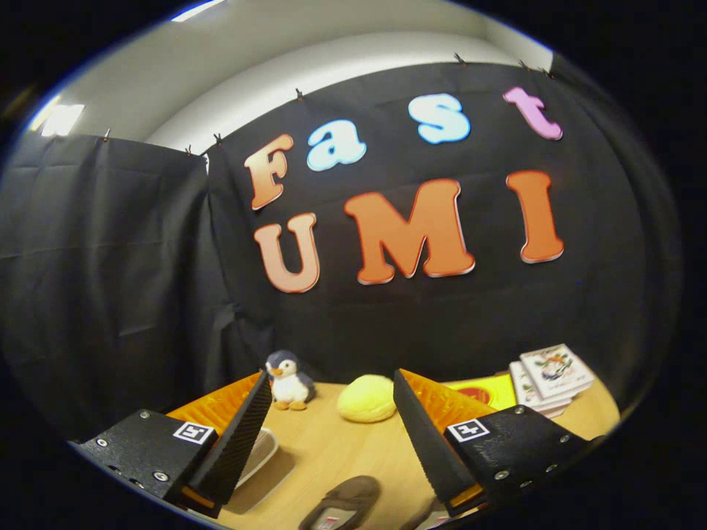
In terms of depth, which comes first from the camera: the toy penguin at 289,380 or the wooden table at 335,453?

The wooden table is the nearer one.

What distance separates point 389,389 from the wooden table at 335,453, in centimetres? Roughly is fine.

24 centimetres or so.

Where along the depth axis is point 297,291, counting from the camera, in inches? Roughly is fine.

About 38 inches.

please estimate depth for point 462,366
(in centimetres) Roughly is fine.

Around 68 centimetres.

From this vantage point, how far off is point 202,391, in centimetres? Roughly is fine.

86 centimetres, roughly.

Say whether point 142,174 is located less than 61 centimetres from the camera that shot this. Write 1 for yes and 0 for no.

0

